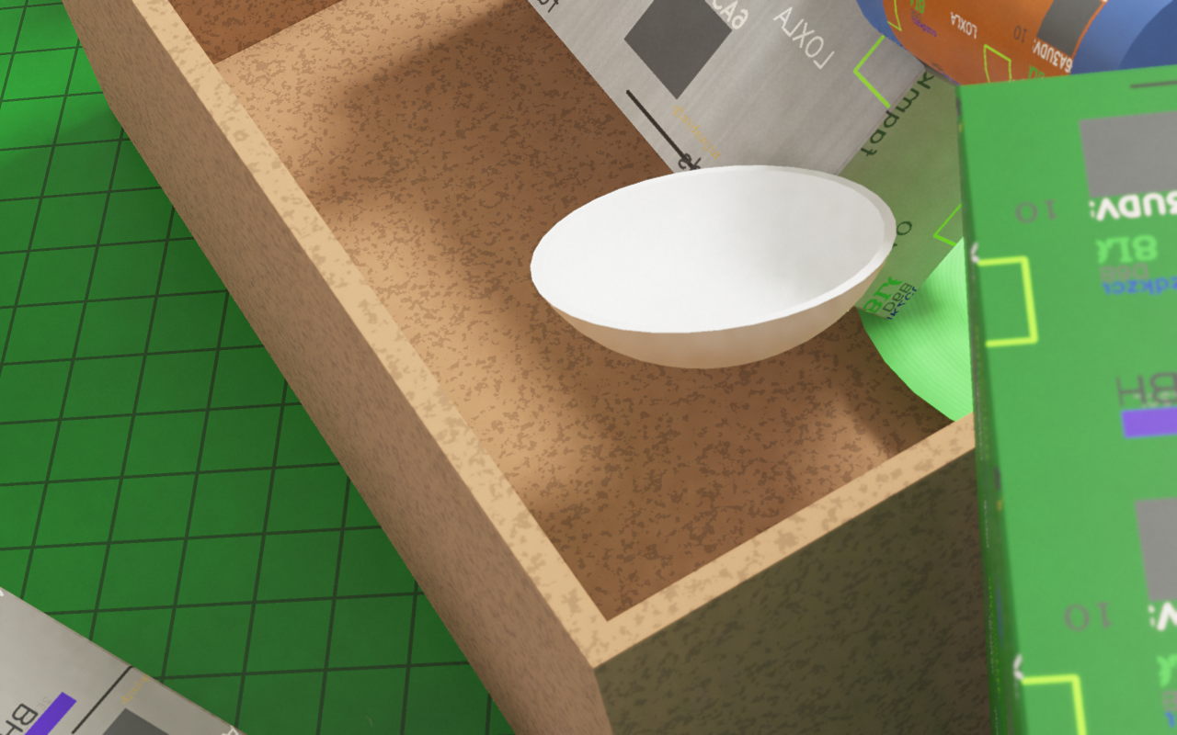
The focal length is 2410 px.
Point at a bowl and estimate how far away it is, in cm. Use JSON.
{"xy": [715, 263], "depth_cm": 65.0}
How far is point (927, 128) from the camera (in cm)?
65.1
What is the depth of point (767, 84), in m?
0.665
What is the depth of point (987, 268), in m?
0.378
